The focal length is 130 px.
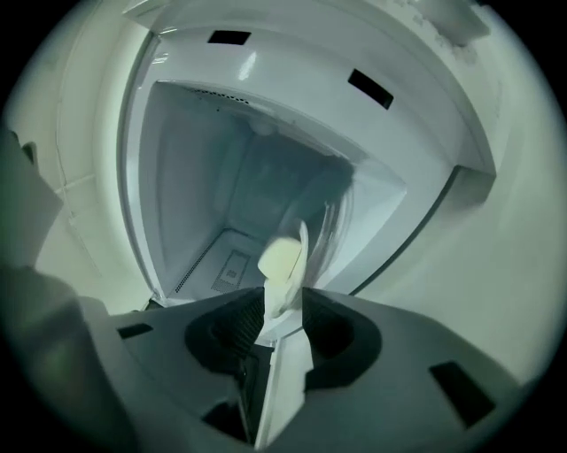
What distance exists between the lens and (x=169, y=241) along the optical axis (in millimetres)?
151

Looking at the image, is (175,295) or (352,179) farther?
(175,295)

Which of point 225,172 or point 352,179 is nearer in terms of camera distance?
point 352,179

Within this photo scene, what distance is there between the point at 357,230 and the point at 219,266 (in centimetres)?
30.7

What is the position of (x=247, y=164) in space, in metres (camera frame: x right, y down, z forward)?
(-0.089, -0.152, 0.309)

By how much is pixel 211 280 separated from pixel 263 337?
0.158 m

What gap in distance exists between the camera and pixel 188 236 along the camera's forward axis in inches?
8.41

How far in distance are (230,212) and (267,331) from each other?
0.315 metres

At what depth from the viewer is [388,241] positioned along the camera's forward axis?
0.081 metres

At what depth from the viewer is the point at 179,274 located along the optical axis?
0.650 feet

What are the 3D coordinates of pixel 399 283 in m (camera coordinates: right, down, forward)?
(0.097, 0.049, 0.087)

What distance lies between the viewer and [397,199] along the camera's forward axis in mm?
69

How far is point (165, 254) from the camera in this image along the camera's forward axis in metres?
0.144

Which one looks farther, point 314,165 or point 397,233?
point 314,165

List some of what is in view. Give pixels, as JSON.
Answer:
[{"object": "pale yellow food", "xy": [279, 261]}]

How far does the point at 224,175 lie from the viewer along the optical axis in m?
0.283

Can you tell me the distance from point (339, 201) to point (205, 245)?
299mm

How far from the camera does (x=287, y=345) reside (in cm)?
18.9
